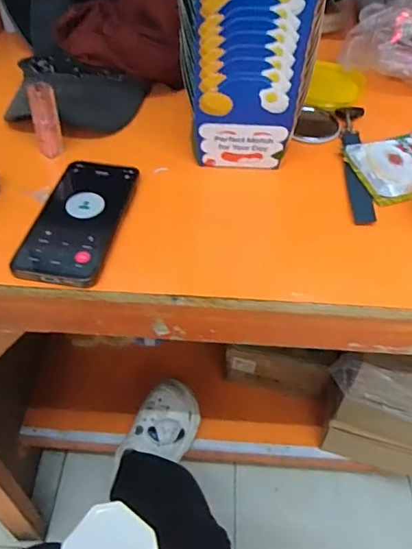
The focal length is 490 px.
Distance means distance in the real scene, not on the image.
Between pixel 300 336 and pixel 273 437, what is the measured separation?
710 millimetres

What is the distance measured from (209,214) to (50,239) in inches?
7.77

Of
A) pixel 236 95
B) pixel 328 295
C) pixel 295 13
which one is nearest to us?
pixel 295 13

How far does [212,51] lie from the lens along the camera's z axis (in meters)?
0.424

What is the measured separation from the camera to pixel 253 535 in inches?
42.36

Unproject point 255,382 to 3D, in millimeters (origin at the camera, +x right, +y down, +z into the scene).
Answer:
(106, 231, 1104)

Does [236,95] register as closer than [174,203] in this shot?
Yes

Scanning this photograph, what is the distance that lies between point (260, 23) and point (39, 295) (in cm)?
29.9

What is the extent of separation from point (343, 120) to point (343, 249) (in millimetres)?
156

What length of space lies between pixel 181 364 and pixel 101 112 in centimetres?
72.4

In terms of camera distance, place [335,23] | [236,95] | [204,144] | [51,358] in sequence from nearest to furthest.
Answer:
[236,95], [204,144], [335,23], [51,358]

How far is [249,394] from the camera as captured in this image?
1.111m

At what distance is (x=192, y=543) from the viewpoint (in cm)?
76.1

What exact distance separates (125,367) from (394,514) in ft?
2.163

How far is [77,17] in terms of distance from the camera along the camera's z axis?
2.027ft

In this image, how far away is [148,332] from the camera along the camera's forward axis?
0.458m

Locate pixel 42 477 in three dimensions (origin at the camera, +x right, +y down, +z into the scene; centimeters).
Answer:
(-36.4, 44.6, 113.1)

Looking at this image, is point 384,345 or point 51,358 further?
point 51,358

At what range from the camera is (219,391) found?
112.3 centimetres

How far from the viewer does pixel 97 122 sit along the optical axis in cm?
58.7

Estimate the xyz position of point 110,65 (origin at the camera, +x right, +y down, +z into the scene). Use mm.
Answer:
(-118, -257, 583)

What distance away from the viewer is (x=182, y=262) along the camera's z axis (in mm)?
592

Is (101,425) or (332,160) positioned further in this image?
(101,425)
